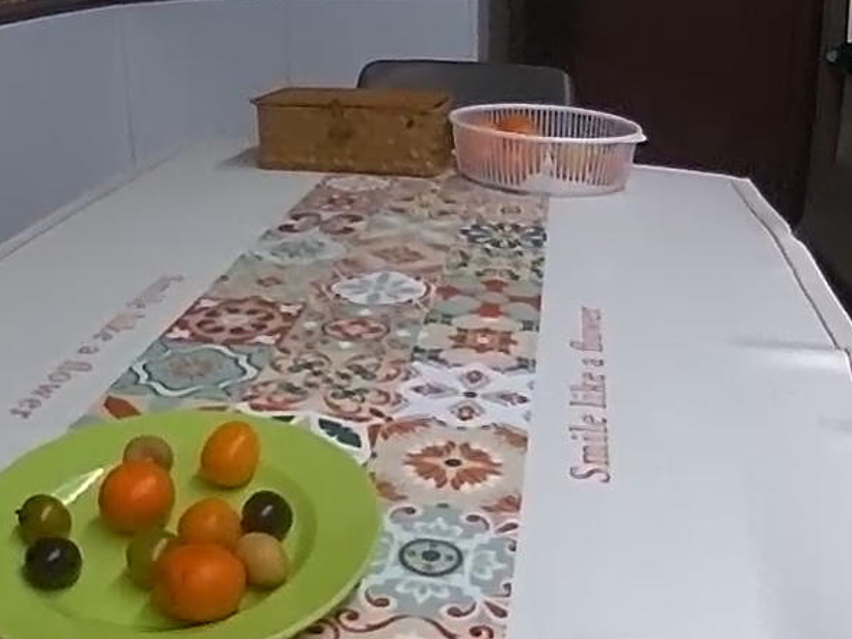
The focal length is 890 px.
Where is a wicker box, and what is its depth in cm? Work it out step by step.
Location: (307, 130)
Edge pixels: (259, 129), (451, 134)
Size in pixels = √((451 - 259)² + (134 - 129)²) = 192 px
Actual size ≈ 25.9 cm
Depth = focal length · actual size / size in pixels = 890 · 25.9 / 192 = 120.1 cm
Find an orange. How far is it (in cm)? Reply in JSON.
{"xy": [139, 495], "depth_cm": 44.3}
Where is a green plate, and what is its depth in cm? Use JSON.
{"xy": [98, 625], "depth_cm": 39.0}
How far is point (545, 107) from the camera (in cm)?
120.6
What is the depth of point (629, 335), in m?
0.675
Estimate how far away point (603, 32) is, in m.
2.205
